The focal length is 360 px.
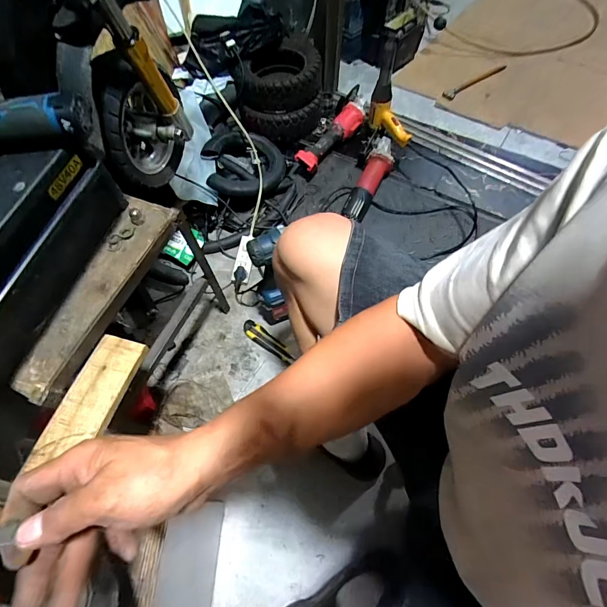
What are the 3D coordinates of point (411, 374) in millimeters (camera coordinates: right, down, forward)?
(103, 69, 350)

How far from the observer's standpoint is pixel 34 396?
0.456 metres

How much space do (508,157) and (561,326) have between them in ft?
3.527

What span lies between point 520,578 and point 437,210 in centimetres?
88.2

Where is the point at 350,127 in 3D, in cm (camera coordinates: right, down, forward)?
(13.8, -53.0, 109.3)

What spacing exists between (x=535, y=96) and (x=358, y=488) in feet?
4.898

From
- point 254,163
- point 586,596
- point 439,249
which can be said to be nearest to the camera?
point 586,596

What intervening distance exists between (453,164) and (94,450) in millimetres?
1132

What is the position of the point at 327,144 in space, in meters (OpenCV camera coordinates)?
(0.065, -0.452, 1.032)

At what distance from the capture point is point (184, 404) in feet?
2.548

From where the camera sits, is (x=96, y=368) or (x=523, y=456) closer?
(x=523, y=456)

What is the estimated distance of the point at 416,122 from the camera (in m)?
1.181

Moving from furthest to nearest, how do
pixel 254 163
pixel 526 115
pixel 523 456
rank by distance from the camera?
pixel 526 115, pixel 254 163, pixel 523 456

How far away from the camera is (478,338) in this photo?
286 mm

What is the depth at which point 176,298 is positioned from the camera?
0.950m

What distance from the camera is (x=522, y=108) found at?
1.358m

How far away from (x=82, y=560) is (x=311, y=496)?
51.0cm

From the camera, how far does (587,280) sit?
222mm

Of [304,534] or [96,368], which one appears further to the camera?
[304,534]

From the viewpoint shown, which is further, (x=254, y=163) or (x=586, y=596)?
(x=254, y=163)

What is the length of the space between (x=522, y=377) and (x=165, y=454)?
0.275 meters

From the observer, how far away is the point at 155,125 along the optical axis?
667 millimetres

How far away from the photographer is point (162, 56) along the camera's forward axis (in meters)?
1.020
